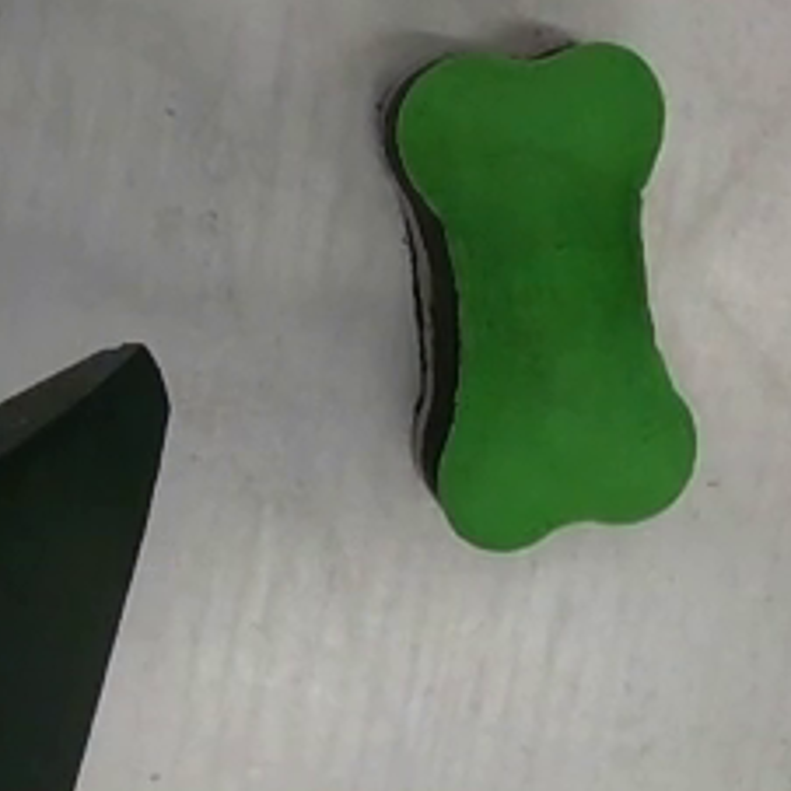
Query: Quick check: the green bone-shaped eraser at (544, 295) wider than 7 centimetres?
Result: No
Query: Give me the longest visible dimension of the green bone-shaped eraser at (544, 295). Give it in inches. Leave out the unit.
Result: 2.7
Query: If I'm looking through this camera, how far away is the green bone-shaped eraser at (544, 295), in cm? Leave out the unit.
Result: 19.8
